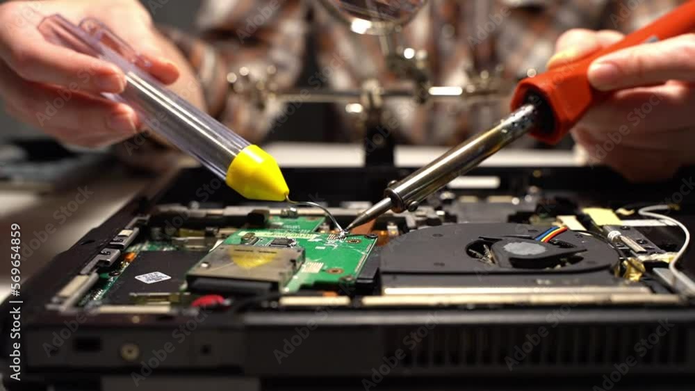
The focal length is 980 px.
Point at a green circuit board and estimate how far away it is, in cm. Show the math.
Location: (318, 255)
Opposite edges: (226, 239), (363, 264)
Apparent size = √((363 - 226)² + (264 - 239)²) = 139 px
True size ≈ 4.8 cm
Depth = focal length · true size / apparent size = 980 · 4.8 / 139 = 33.8 cm
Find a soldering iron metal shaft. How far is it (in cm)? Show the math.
Location: (452, 164)
Opposite edges: (346, 228), (538, 110)
Apparent size = √((538 - 346)² + (228 - 110)²) = 225 px
True size ≈ 8.4 cm
Depth = focal length · true size / apparent size = 980 · 8.4 / 225 = 36.6 cm
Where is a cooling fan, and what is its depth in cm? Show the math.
Location: (496, 251)
Opposite edges: (383, 251), (613, 251)
Apparent size = 613 - 383 = 230 px
True size ≈ 7.8 cm
Depth = focal length · true size / apparent size = 980 · 7.8 / 230 = 33.2 cm
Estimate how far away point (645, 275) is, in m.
0.323
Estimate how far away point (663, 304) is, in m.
0.291
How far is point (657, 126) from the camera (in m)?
0.424
